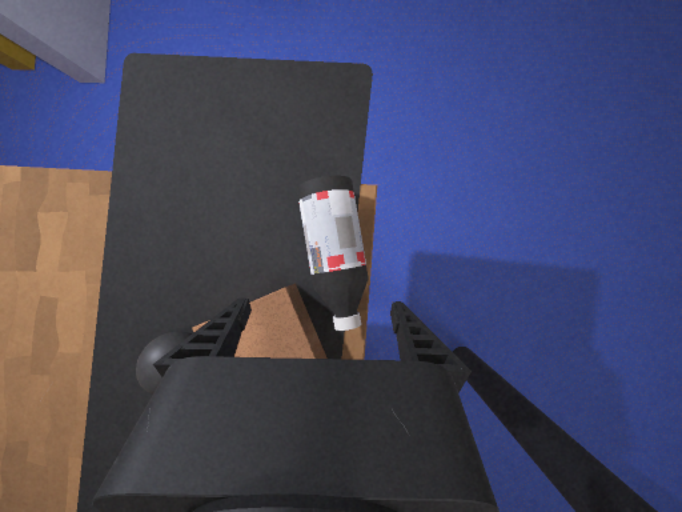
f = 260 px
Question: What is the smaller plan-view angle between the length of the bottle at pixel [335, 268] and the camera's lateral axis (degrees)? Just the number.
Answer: 80

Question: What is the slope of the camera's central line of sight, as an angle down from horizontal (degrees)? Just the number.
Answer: 85

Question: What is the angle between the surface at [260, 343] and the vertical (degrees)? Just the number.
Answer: 90

